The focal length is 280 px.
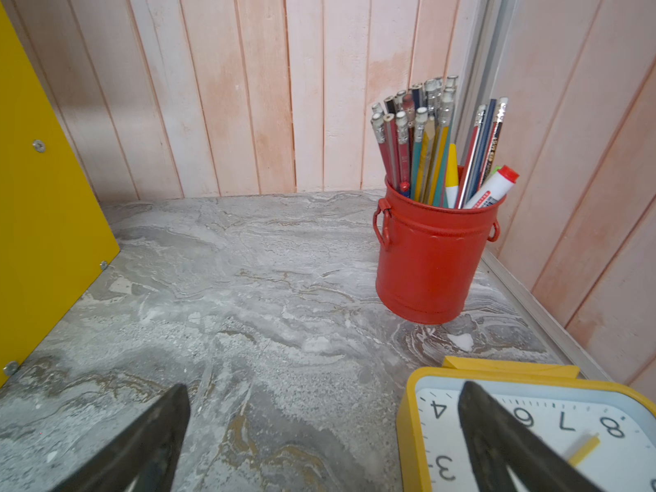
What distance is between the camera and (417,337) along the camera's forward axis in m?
0.26

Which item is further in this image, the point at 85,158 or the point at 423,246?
the point at 85,158

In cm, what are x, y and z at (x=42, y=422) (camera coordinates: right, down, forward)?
(-21.1, 12.2, 20.3)

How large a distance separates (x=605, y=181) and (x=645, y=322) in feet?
0.41

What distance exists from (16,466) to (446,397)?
0.29m

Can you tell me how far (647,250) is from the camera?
24.4 cm

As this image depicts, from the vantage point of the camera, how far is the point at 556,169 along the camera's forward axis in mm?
327

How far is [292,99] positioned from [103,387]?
1.324 ft

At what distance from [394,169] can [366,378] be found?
158 millimetres

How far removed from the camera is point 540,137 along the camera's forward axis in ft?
1.13

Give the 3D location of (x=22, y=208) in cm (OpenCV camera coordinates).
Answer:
(-27.2, -3.1, 24.2)

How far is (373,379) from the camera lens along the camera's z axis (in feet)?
0.74

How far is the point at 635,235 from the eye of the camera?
0.25m

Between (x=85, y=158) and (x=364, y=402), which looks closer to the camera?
(x=364, y=402)

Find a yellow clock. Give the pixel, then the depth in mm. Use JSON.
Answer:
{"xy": [545, 425], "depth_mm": 169}

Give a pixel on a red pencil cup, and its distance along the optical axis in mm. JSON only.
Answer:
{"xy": [429, 263], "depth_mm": 233}

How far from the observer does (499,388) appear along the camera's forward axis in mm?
185

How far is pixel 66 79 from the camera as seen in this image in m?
0.41
